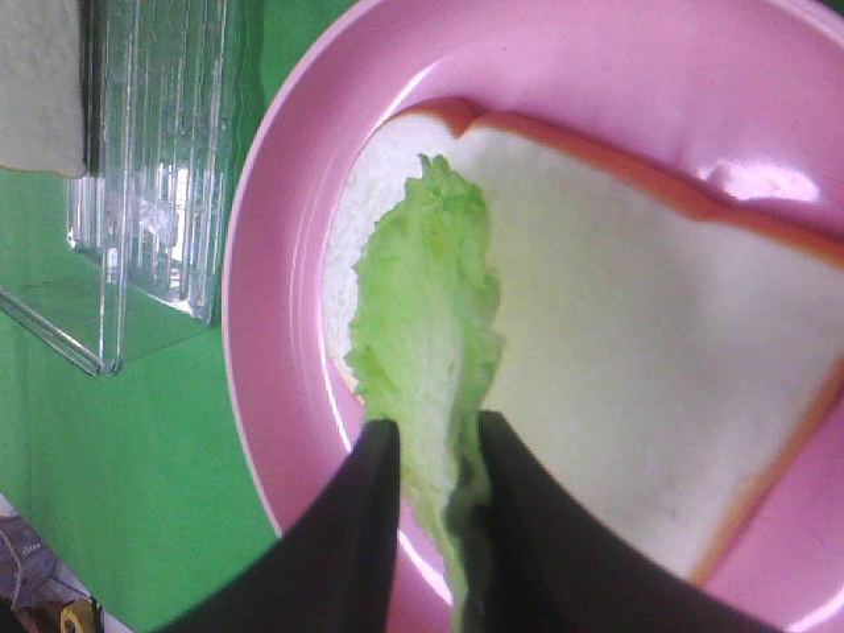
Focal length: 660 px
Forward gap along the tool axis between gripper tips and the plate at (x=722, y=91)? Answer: 4.9 centimeters
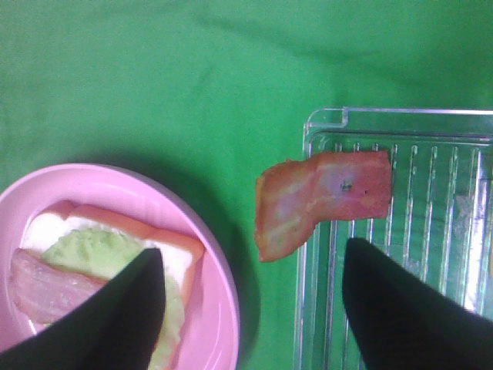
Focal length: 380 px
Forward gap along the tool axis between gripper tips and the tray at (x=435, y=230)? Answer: 11.0 centimeters
